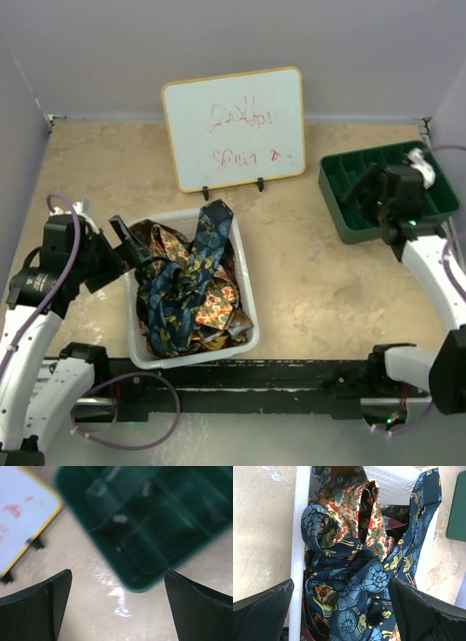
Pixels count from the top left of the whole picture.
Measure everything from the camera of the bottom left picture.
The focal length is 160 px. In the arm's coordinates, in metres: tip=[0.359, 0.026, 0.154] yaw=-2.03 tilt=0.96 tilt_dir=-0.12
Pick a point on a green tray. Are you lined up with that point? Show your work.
Green tray: pixel (166, 520)
Where the gripper would land if it went straight down: (152, 563)
Error right in the image ≈ 0.024 m
Error up in the image ≈ 0.074 m
Image right, in the arm's axes = (cos(yaw), sin(yaw)) = (cos(-2.03), sin(-2.03)) = (-0.443, -0.896)
Image up, in the arm's axes = (-sin(yaw), cos(yaw)) = (0.896, -0.443)
Move = error right × image right + error up × image up = 0.024 × (-0.443, -0.896) + 0.074 × (0.896, -0.443) = (0.056, -0.054) m
Goal = tip + move = (0.359, 0.026) + (0.056, -0.054) = (0.415, -0.028) m
Length of the move = √(0.056² + (-0.054)²) = 0.078 m
Lined up (within 0.02 m)? 0.078 ≥ 0.02, so no
